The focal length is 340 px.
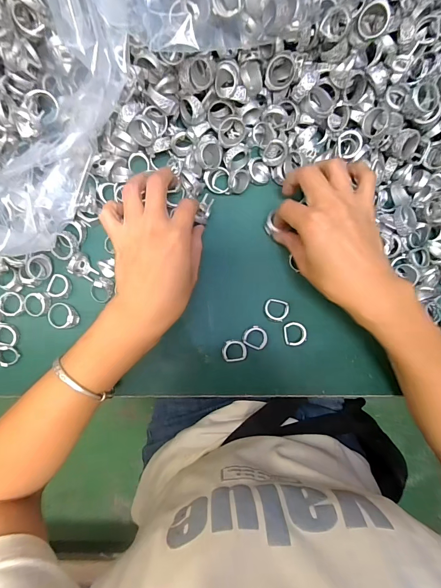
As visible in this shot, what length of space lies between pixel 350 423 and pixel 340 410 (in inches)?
0.91

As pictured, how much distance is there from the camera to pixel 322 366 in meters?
0.336

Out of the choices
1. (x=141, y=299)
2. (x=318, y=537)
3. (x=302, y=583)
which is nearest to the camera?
(x=302, y=583)

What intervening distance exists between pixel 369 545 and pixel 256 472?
4.18 inches

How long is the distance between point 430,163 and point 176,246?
0.905 feet

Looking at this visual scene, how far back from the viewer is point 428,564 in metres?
0.195

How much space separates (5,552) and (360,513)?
0.249 metres

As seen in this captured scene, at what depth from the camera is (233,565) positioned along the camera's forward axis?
189 mm

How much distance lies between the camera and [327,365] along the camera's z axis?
33.6 cm

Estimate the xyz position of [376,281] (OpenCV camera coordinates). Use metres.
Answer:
(0.121, -0.008, 0.266)

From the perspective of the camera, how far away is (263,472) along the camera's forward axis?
28.6 cm

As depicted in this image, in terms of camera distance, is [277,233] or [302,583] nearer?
[302,583]

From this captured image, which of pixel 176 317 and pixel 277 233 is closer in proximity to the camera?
pixel 176 317

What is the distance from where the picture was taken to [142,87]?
0.315 metres

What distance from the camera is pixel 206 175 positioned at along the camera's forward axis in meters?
0.343

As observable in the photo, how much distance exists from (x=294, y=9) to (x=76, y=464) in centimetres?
117.8

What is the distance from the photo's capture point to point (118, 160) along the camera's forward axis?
336mm

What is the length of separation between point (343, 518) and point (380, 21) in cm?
41.0

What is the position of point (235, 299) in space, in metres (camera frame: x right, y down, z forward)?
(0.015, 0.008, 0.342)

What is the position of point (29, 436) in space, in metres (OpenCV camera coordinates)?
(-0.153, 0.115, 0.254)

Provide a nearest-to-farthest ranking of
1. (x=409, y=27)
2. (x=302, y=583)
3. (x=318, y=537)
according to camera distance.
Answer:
1. (x=302, y=583)
2. (x=318, y=537)
3. (x=409, y=27)

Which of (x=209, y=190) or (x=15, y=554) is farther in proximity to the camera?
(x=209, y=190)

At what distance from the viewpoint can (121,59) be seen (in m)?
0.285
